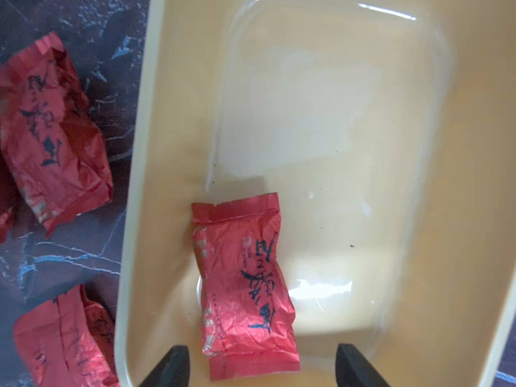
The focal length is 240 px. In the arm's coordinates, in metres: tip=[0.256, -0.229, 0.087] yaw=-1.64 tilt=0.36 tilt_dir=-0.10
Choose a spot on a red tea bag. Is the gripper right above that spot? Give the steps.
Red tea bag: at (249, 343)
Going straight down, the gripper lands at: (261, 307)
Offset right in the picture ≈ -0.008 m
Offset up in the picture ≈ -0.022 m
Picture right, in the arm's axes = (cos(yaw), sin(yaw)) = (cos(-1.64), sin(-1.64)) = (-0.069, -0.998)
Picture up, in the arm's axes = (-sin(yaw), cos(yaw)) = (0.998, -0.069)
Move = offset right × picture right + offset up × picture up = -0.008 × (-0.069, -0.998) + (-0.022) × (0.998, -0.069) = (-0.021, 0.010) m
Target = tip + move = (0.256, -0.229) + (-0.021, 0.010) = (0.235, -0.219) m
Distance to move = √((-0.021)² + 0.010²) = 0.023 m
Lined up (within 0.02 m)? 0.023 ≥ 0.02, so no
